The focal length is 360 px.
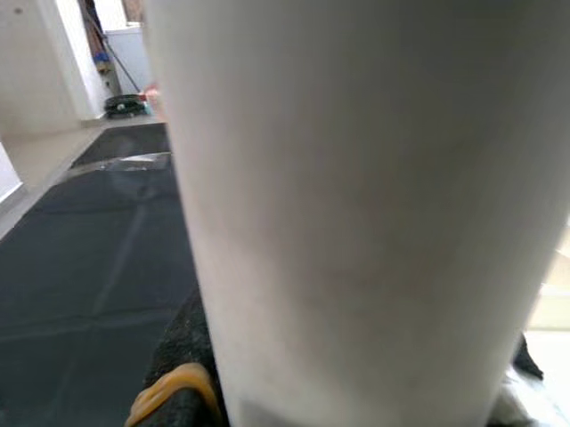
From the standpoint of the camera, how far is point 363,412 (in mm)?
65

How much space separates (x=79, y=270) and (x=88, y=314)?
69 mm

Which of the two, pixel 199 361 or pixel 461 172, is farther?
pixel 199 361

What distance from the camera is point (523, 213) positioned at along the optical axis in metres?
0.047

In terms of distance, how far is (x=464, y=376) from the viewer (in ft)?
0.198

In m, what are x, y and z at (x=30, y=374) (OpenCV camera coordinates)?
(-0.184, 0.121, 0.263)

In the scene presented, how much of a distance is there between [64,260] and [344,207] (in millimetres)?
410

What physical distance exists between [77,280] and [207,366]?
34.0 centimetres

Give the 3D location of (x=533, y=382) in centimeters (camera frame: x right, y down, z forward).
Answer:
(4.5, 3.1, 6.4)

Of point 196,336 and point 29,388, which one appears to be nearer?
point 196,336

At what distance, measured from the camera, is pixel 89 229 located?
42.5cm

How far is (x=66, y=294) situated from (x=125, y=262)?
58 mm

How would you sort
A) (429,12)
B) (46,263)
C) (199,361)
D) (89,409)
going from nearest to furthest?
(429,12)
(199,361)
(89,409)
(46,263)

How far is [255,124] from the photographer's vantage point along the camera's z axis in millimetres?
46

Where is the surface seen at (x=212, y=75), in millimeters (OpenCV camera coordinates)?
(-9, -17, 45)

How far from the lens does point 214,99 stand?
47mm

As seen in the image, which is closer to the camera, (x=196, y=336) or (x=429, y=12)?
(x=429, y=12)

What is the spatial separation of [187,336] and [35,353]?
0.286 m

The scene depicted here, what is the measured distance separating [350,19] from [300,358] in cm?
4.9

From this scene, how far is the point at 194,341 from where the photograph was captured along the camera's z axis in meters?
0.068

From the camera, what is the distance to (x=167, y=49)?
48 mm

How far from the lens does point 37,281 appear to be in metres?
0.350

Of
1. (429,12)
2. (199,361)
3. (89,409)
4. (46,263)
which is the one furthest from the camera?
(46,263)
